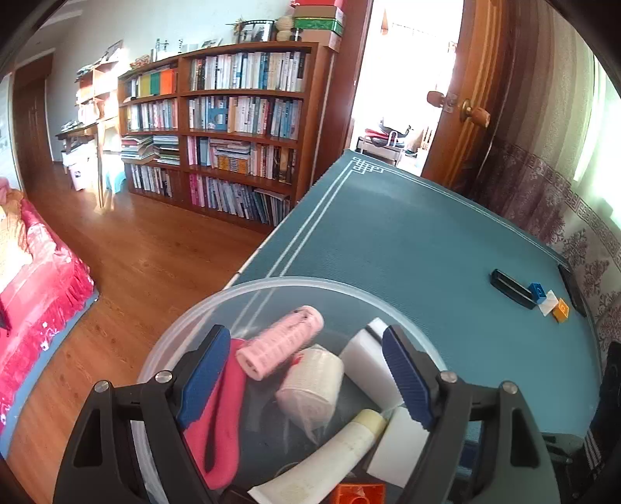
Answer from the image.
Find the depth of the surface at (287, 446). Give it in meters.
The camera is 0.129 meters from the surface at (287, 446).
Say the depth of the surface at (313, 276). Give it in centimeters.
The surface at (313, 276) sits about 24.6 centimeters away.
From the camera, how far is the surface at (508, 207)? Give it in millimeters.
551 millimeters.
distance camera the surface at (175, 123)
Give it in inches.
About 45.2 inches.
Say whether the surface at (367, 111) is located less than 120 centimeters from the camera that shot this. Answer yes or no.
No.
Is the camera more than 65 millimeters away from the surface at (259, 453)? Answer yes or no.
Yes.
